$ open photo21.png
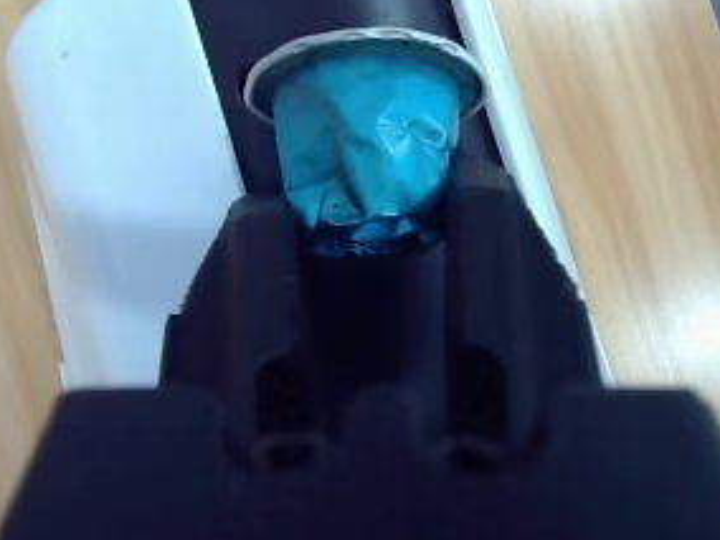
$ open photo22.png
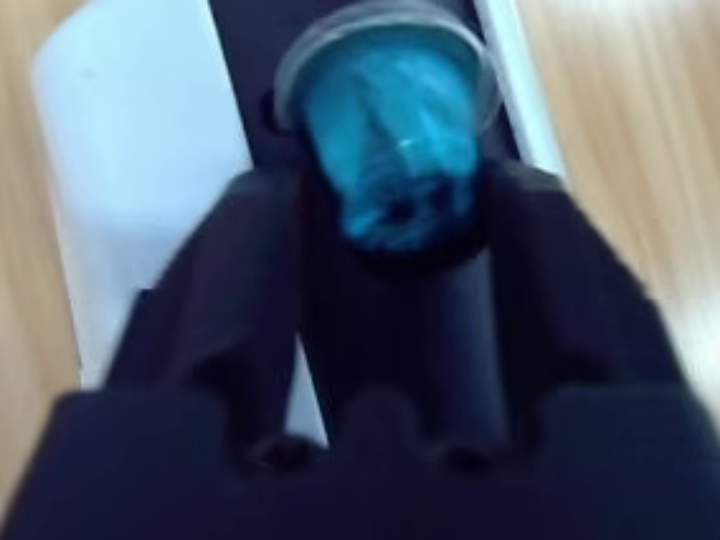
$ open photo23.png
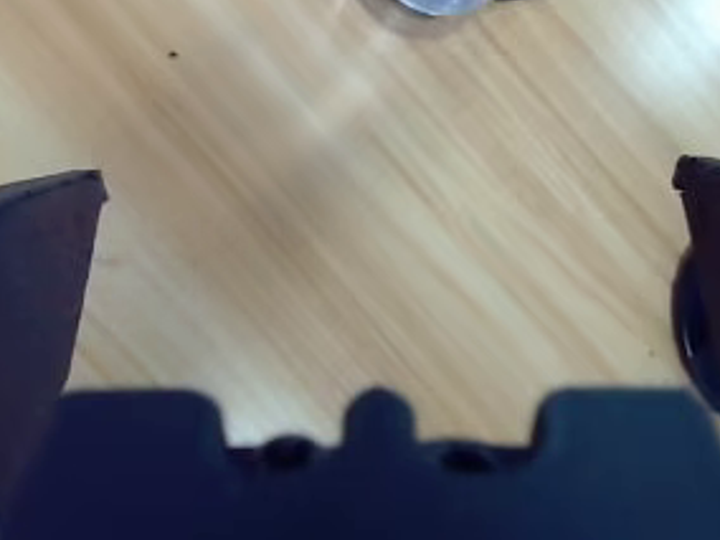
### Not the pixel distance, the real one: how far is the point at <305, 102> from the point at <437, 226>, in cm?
8.2 centimeters

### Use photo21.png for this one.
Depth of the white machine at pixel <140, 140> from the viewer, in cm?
12.4 centimeters

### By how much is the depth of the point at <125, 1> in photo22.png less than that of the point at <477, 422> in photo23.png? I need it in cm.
21.7 centimeters

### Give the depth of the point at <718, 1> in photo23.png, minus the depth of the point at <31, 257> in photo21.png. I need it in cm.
9.4 centimeters

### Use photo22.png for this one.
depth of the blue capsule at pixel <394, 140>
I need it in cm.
10.0 centimeters

